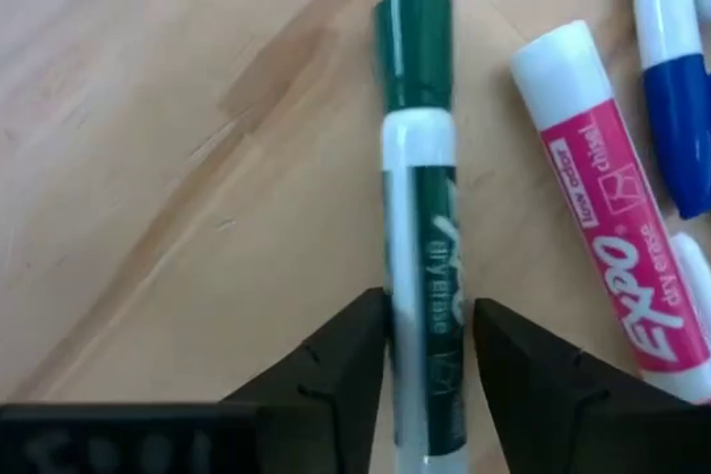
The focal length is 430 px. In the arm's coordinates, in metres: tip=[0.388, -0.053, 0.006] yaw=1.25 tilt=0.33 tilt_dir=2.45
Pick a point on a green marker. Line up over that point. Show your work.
Green marker: pixel (420, 198)
Where the gripper would land: (426, 315)
Offset right in the picture ≈ -0.004 m
Offset up in the picture ≈ 0.029 m
Picture right, in the arm's axes = (cos(yaw), sin(yaw)) = (cos(1.25), sin(1.25)) = (0.315, 0.949)
Picture up, in the arm's axes = (-sin(yaw), cos(yaw)) = (-0.949, 0.315)
Move = offset right · picture right + offset up · picture up = -0.004 · (0.315, 0.949) + 0.029 · (-0.949, 0.315) = (-0.029, 0.005) m
Target = tip + move = (0.388, -0.053) + (-0.029, 0.005) = (0.359, -0.048) m
Length of the move = √((-0.029)² + 0.005²) = 0.029 m
Lined up before moving (within 0.02 m)? 0.029 ≥ 0.02, so no
